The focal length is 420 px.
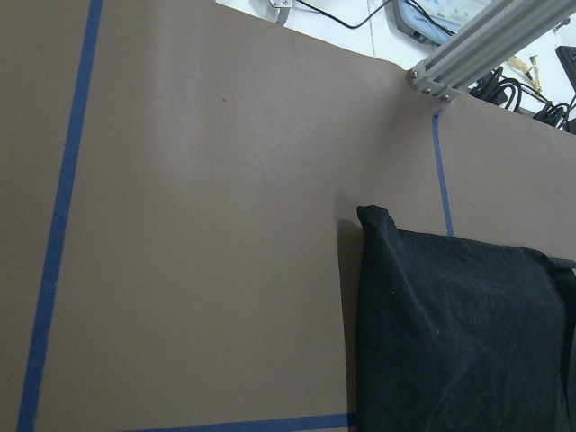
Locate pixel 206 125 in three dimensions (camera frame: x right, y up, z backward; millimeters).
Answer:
(-75, 85, -382)

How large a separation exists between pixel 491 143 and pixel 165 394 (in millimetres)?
519

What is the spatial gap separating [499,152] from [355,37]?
0.29m

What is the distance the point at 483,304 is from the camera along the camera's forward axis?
45.7 cm

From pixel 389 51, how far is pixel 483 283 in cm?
43.3

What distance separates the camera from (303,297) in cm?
37.4

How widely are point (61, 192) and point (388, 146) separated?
1.110ft

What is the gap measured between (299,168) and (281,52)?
0.444 ft

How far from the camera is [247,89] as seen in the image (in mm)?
416

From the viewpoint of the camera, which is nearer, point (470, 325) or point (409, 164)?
point (470, 325)

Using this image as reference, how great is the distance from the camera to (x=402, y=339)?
0.38 meters

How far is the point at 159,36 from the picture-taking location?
1.273 ft

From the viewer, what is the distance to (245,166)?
388mm

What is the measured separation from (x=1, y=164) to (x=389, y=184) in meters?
0.36

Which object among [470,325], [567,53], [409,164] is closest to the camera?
[470,325]

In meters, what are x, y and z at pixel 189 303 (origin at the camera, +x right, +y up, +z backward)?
(-0.077, -0.067, -0.327)

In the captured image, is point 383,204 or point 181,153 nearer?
point 181,153

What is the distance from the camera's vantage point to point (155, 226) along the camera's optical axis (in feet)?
1.09

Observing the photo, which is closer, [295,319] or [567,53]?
[295,319]

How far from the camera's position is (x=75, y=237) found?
0.996 feet

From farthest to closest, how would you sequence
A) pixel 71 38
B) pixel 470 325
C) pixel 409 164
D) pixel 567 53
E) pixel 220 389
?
pixel 567 53 > pixel 409 164 > pixel 470 325 > pixel 71 38 > pixel 220 389

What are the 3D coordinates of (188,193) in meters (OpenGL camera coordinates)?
(-0.085, 0.022, -0.354)

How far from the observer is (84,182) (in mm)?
318
